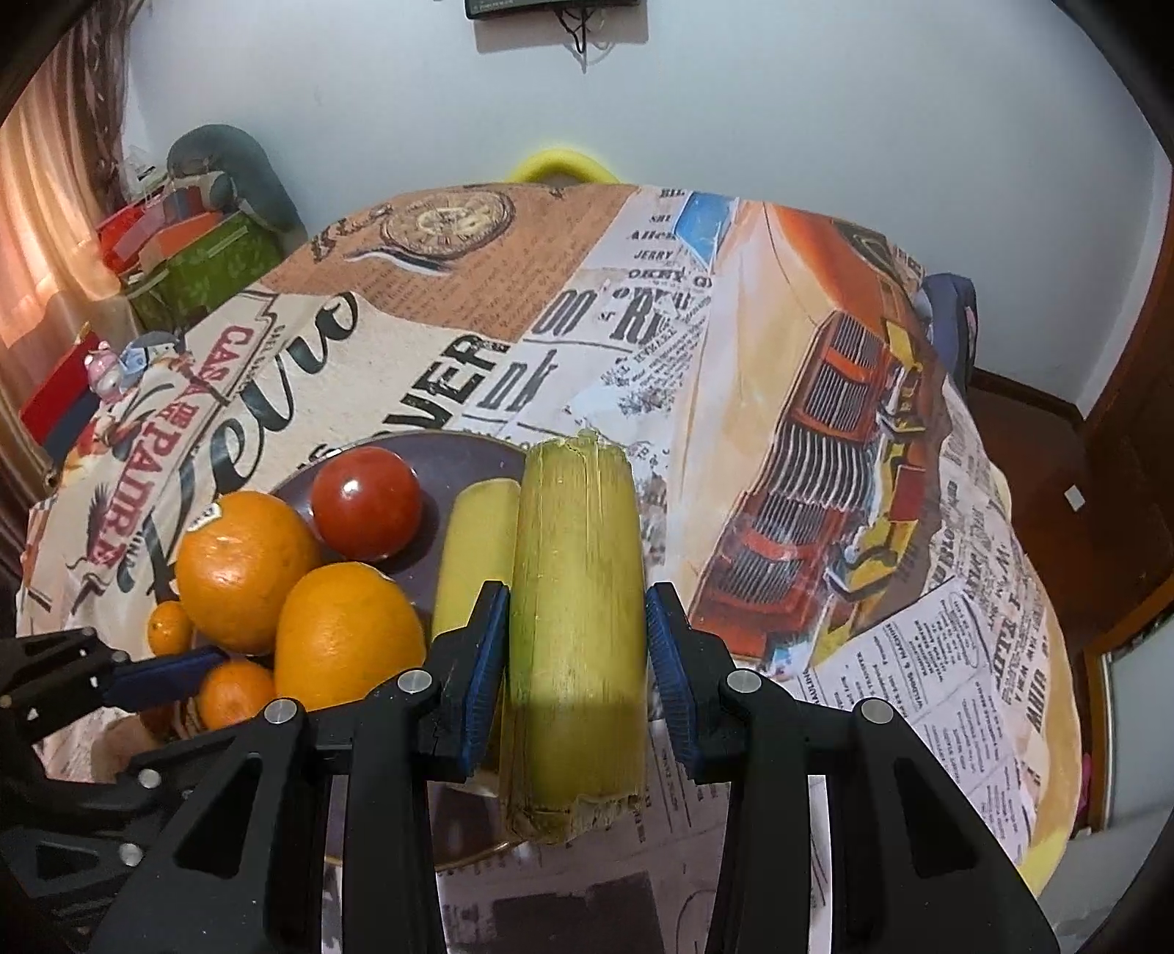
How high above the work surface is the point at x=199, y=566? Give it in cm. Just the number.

6.0

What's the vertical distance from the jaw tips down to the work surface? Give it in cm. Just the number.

4.1

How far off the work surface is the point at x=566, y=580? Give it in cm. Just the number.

6.7

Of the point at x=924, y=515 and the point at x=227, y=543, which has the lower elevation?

point at x=924, y=515

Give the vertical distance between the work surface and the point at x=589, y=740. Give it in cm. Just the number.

6.3

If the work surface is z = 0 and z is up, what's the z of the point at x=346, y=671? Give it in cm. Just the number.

5.5

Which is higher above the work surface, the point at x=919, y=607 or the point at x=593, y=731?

point at x=593, y=731

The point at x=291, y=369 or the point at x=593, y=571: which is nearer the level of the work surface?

point at x=291, y=369

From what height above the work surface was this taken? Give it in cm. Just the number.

16.6

